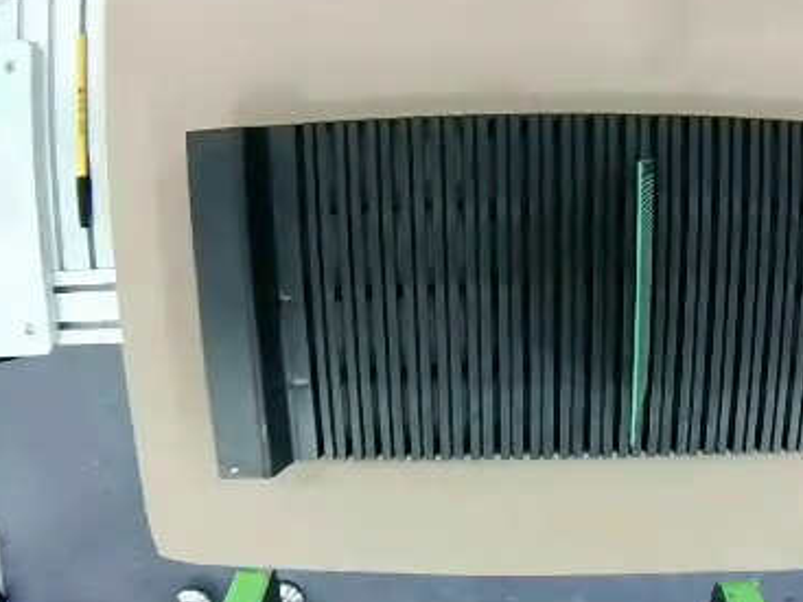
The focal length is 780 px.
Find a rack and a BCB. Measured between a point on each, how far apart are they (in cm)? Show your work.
Rack: at (443, 290), depth ≈ 38.8 cm
BCB: at (642, 298), depth ≈ 37.4 cm
Offset across the image ≈ 9.7 cm
Depth offset = 38.8 − 37.4 = 1.4 cm
Distance = √(offset across the image² + depth offset²) = √(9.7² + 1.4²) = 9.8 cm
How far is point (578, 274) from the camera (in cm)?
38.9
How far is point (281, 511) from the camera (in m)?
0.449
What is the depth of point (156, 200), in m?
0.399
